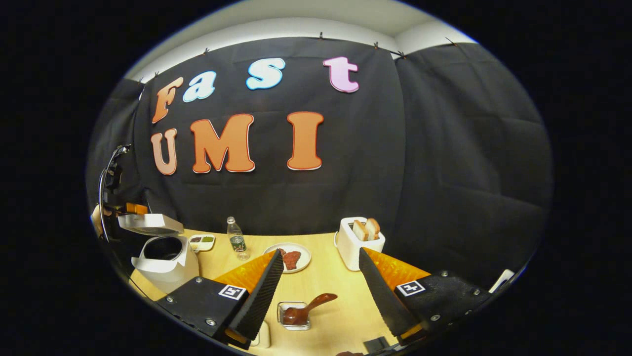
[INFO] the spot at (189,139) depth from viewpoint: 59.8 centimeters
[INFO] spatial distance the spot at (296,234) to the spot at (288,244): 17.5 centimeters
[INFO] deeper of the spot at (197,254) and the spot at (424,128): the spot at (424,128)
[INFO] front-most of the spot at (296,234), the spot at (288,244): the spot at (288,244)
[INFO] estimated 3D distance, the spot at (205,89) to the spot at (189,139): 32.1 centimeters
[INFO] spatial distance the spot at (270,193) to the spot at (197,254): 53.1 centimeters
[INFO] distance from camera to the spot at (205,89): 53.6 centimeters
